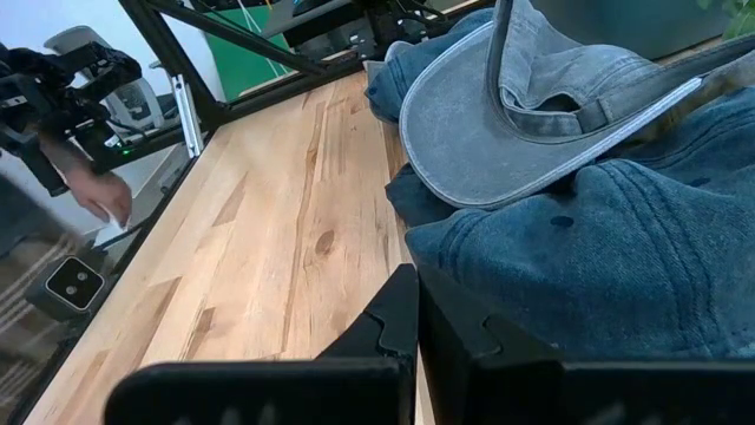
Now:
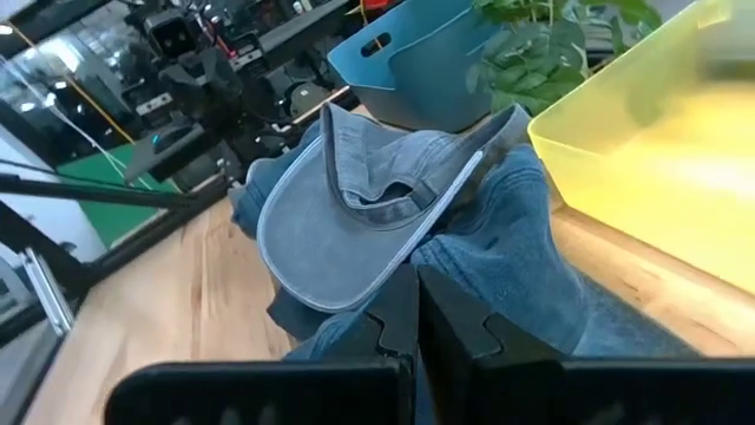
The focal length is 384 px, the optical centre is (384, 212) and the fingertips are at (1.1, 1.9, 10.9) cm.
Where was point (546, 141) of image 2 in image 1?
out of view
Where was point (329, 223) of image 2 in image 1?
[475, 118]
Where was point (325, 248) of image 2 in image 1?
[465, 142]
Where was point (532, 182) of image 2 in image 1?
out of view
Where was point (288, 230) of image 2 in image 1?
[432, 113]
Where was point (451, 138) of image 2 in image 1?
[643, 62]
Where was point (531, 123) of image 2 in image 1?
out of view
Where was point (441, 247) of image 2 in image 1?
[633, 168]
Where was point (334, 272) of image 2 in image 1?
[471, 169]
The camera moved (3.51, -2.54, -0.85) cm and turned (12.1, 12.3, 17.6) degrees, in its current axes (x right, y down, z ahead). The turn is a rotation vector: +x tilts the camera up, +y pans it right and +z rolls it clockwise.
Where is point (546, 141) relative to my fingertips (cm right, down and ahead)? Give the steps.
Match in image 1: out of view, so can't triangulate
Depth ≈ 25.9 cm
Right of the camera = (x - centre x) · depth / focal length = (546 - 384) · 25.9 / 384 = 10.9 cm
Down from the camera = (y - centre y) · depth / focal length = (141 - 212) · 25.9 / 384 = -4.8 cm
Offset = (right, down, depth) - fingertips = (10.9, -4.8, 25.9) - (1.1, 1.9, 10.9) = (9.8, -6.7, 15.0) cm
If I closed now, would that point be between the fingertips? no
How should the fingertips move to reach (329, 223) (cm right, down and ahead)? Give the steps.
Match in image 1: (475, 118)
Lens distortion: small
Corrected for the turn = (475, 118) rotated by (-12.1, -12.3, -17.6) degrees = (372, 192)
Shift in x = 372 - 329 = 43 px
Pixels from centre = 372 - 384 = -12 px
Depth = (focal length · move right - pixels from centre · move ahead) / shift = (384 · 3.51 - (-12) · (-0.85)) / 43 = (1347.84 - 10.2) / 43 = 1337.64 / 43 = 31.1 cm
Right of the camera = (x - centre x) · depth / focal length = (329 - 384) · 31.1 / 384 = -4.5 cm
Down from the camera = (y - centre y) · depth / focal length = (223 - 212) · 31.1 / 384 = 0.9 cm
Offset = (right, down, depth) - fingertips = (-4.5, 0.9, 31.1) - (1.1, 1.9, 10.9) = (-5.6, -1.0, 20.2) cm
If I closed now, would that point be between the fingertips? no
